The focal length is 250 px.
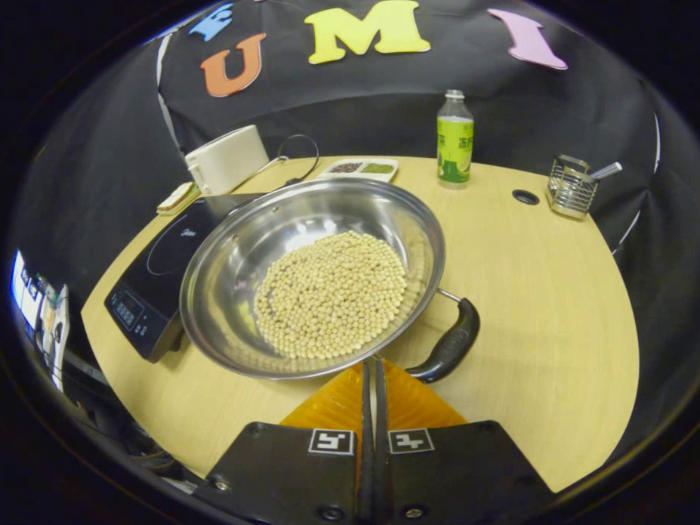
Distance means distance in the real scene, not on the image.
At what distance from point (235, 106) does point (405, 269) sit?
89.5cm

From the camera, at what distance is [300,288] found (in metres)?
0.27

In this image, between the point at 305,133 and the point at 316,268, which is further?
the point at 305,133

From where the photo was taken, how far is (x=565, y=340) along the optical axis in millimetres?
162

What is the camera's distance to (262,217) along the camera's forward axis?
1.050ft

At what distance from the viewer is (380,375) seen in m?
0.12

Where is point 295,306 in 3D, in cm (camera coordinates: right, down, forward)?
(-6.0, 5.3, 25.5)

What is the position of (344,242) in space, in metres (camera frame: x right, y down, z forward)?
(-0.007, -0.029, 0.304)

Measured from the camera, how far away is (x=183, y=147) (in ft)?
2.68

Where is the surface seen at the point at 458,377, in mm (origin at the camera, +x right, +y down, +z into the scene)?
(95, 115, 176)

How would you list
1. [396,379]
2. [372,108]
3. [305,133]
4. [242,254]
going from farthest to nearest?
[305,133] → [372,108] → [242,254] → [396,379]

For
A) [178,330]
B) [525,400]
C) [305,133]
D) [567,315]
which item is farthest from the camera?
[305,133]

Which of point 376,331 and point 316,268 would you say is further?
point 316,268

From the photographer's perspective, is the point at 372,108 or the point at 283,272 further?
the point at 372,108

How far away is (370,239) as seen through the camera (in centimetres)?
29.6

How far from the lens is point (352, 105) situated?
0.57m

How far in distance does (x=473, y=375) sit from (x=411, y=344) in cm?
6.8

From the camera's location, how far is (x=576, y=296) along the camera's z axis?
192 mm

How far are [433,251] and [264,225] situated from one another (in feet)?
0.76

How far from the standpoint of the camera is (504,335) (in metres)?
0.19

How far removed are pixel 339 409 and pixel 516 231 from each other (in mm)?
348

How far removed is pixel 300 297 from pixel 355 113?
632 mm

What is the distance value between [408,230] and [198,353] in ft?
1.01
